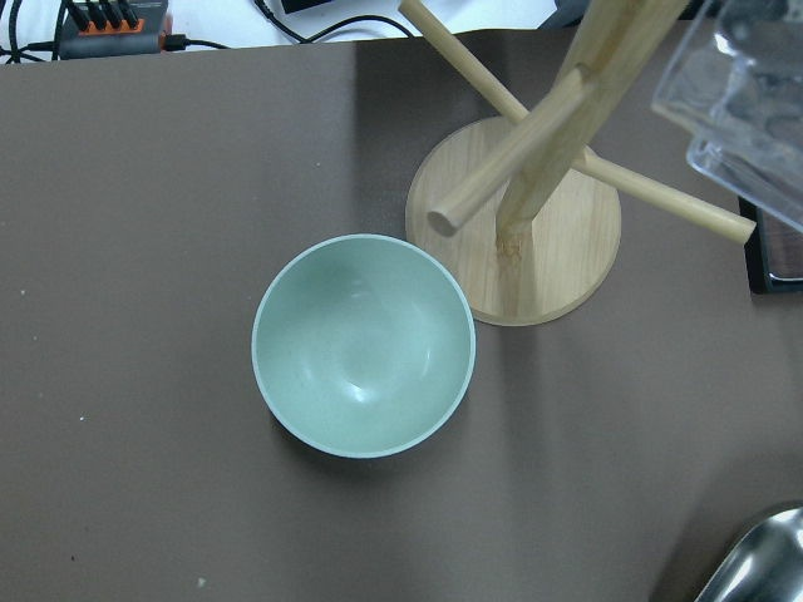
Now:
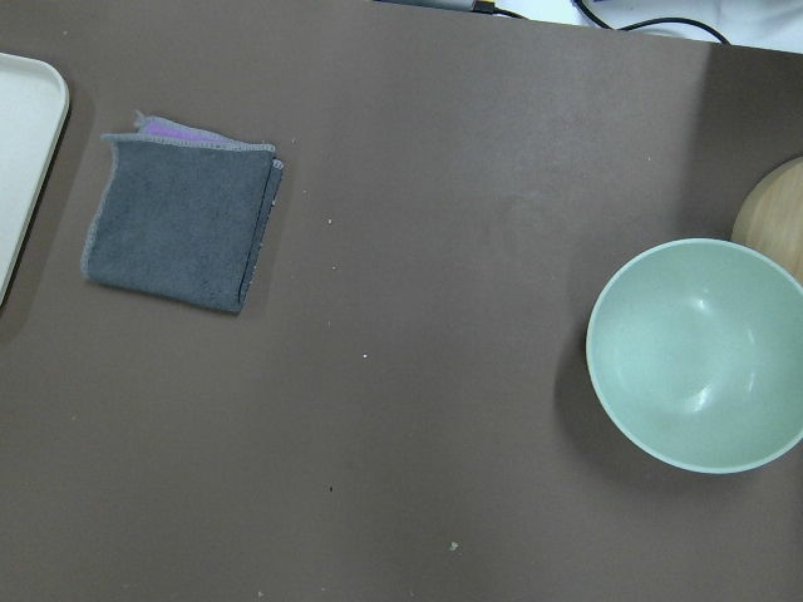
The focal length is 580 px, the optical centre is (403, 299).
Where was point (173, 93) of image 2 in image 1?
out of view
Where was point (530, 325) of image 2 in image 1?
[235, 349]
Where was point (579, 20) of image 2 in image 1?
[275, 36]
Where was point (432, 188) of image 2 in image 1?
[118, 238]
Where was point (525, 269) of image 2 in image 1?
[221, 296]
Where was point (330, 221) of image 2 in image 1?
[24, 293]
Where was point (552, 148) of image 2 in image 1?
[226, 174]
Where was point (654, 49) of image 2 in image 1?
[304, 59]
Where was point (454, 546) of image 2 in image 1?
[202, 581]
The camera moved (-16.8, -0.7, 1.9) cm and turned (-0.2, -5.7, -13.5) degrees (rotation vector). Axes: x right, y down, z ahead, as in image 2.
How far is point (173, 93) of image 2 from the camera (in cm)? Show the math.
In image 1: out of view, so can't triangulate
Depth by eye ≈ 45.0 cm
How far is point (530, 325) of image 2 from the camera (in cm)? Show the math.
In image 1: (235, 349)
Lens distortion: small
Corrected for the turn = (235, 349) rotated by (0.2, 5.7, 13.5) degrees = (289, 313)
Shift in x = 289 - 530 = -241 px
Pixels from centre = 289 - 403 = -114 px
Depth = (focal length × move right - pixels from centre × move ahead) / shift = (580 × (-16.8) - (-114) × 1.9) / (-241) = (-9744 - (-216.6)) / (-241) = -9527.4 / (-241) = 39.5 cm
